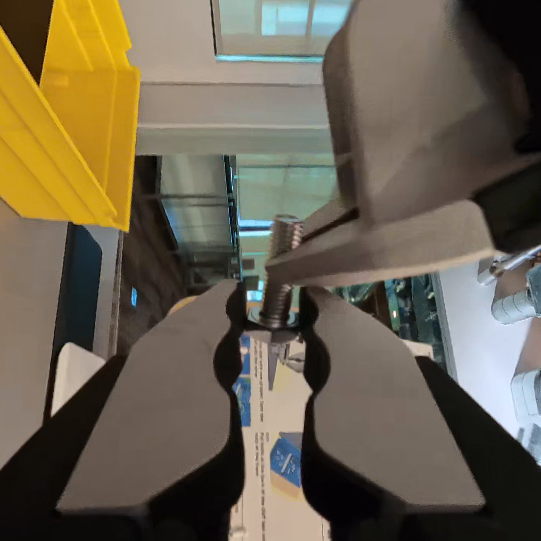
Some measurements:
Q1. Depth check: which is nearer the camera, the spot at 241,88 or the spot at 164,337?
A1. The spot at 164,337

Q2. What's the straight distance from the spot at 241,88 over to the spot at 486,200 (metres)?
A2. About 3.715 meters

Q3. Is the spot at 266,105 farther from the camera than the spot at 82,247? (yes/no)
A3. Yes

Q4. Depth estimate for the spot at 162,475, please. Answer in metres.
A4. About 0.066 meters

Q5. If I'm looking through this camera, how far away is the spot at 486,200 (metres)?
A5. About 0.083 meters

